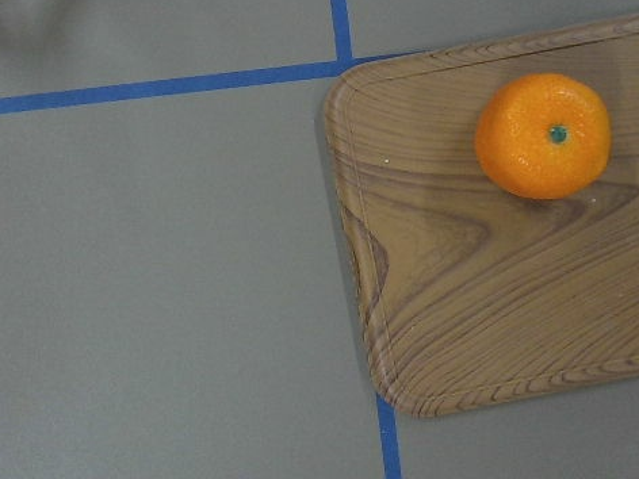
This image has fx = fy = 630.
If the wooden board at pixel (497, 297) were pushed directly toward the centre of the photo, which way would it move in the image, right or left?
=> left
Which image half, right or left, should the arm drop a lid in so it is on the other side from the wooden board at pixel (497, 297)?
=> left
